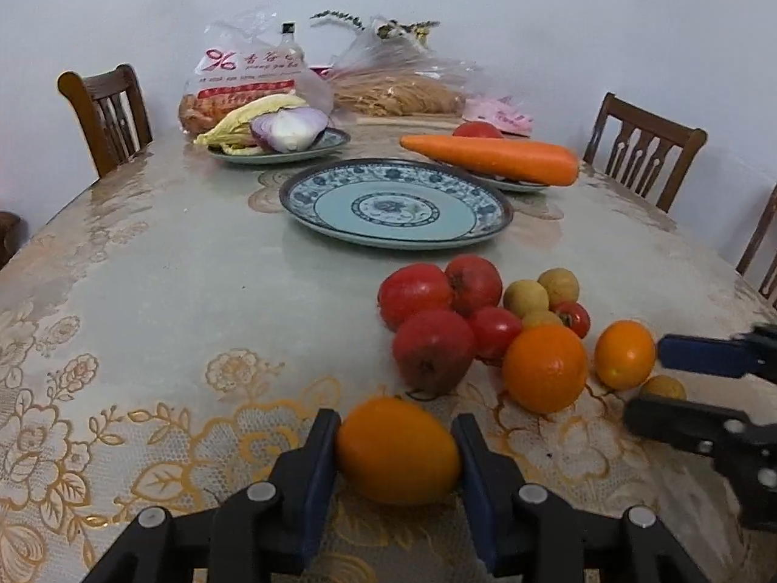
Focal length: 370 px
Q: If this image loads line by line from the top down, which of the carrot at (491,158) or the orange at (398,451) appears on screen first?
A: the carrot
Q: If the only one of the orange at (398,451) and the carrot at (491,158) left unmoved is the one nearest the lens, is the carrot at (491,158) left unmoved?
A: no
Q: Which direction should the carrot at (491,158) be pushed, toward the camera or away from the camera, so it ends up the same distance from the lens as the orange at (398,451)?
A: toward the camera
